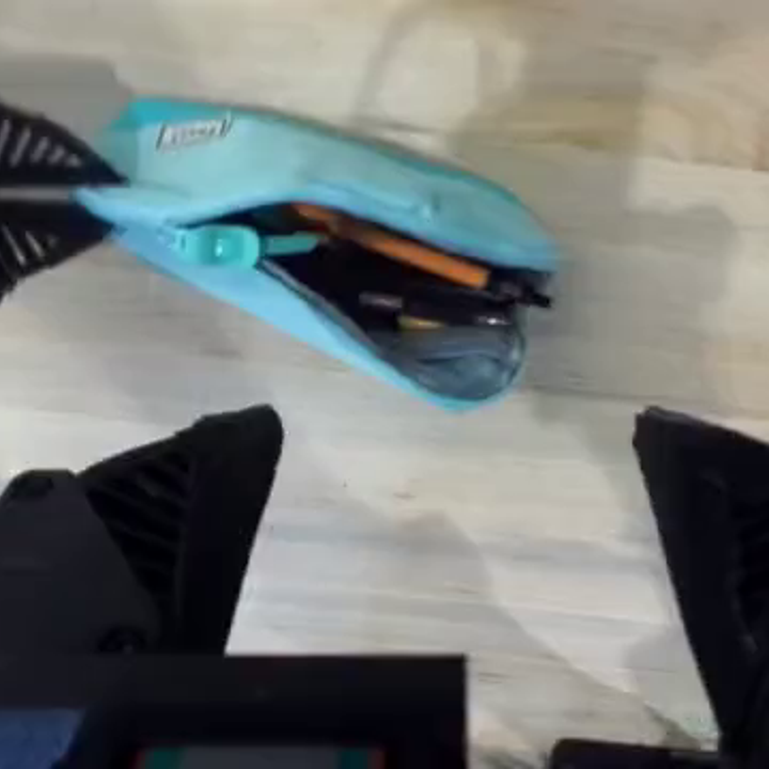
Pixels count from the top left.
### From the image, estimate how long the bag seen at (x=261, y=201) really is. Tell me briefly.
The maximum extent of the bag seen at (x=261, y=201) is roughly 22 cm.

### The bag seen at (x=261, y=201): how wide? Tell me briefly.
The span of the bag seen at (x=261, y=201) from edge to edge is 9 cm.

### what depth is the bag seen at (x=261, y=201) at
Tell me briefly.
Measured from the camera, the bag seen at (x=261, y=201) is 31 cm away.

